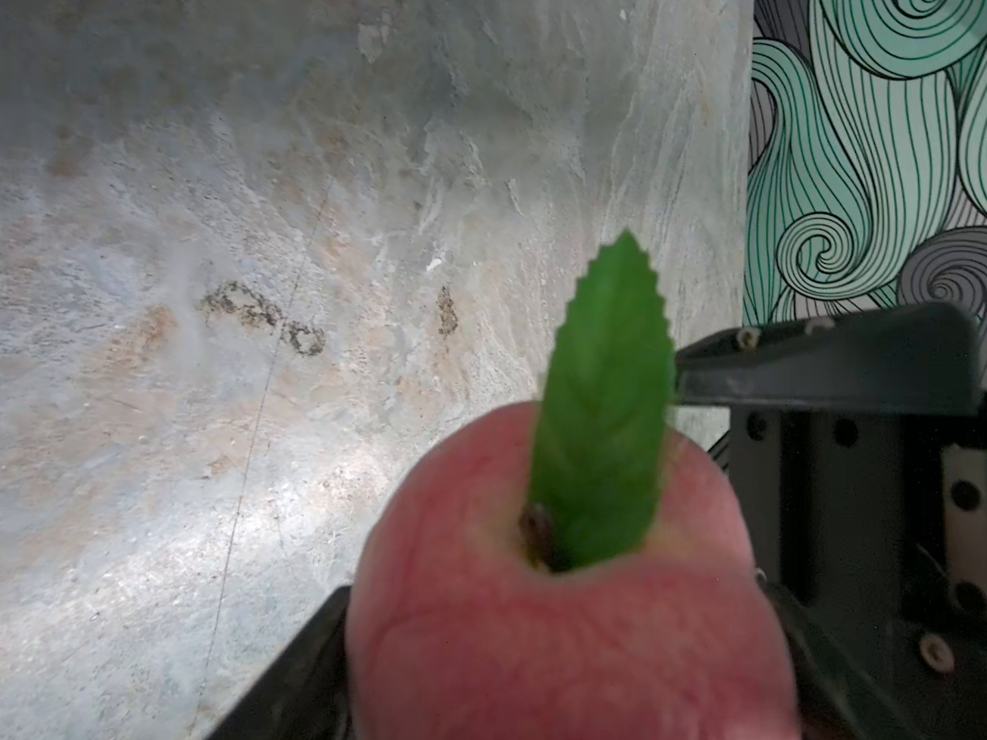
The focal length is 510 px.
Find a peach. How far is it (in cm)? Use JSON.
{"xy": [694, 694], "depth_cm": 5.8}
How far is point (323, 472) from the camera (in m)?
0.262
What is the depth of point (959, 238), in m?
0.618
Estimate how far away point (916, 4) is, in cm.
59.2
